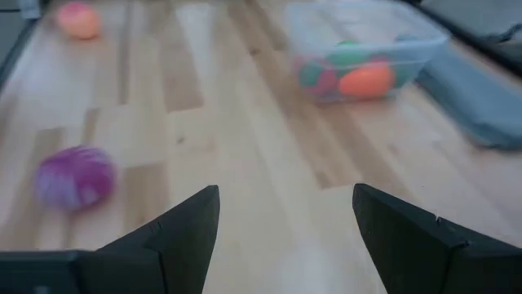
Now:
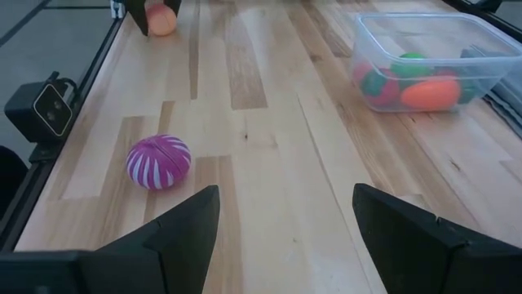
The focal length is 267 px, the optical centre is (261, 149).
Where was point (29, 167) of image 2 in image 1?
out of view
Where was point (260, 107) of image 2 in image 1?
[197, 107]
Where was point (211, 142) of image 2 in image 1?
[143, 150]
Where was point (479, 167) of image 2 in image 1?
[414, 149]
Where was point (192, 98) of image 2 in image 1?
[121, 103]
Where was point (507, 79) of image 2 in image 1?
[433, 62]
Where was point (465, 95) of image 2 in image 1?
[398, 80]
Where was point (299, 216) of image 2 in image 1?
[240, 219]
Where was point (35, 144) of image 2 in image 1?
out of view
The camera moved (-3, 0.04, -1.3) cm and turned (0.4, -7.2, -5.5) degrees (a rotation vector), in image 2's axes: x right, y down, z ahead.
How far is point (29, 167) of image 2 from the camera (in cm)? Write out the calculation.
In image 1: out of view, so can't triangulate
Estimated depth ≈ 26.4 cm
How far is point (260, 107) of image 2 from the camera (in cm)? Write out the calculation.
In image 1: (197, 107)
Lens distortion: small
With the camera's turn undone = (197, 107) rotated by (-0.4, 7.2, 5.5) degrees = (236, 106)
Disparity in x = 236 - 260 = -24 px
Pixels from centre = 236 - 261 = -25 px
Depth = (focal length · move right - pixels from centre · move ahead) / disparity = (267 · (-3) - (-25) · (-1.3)) / (-24) = (-801 - 32.5) / (-24) = -833.5 / (-24) = 34.7 cm
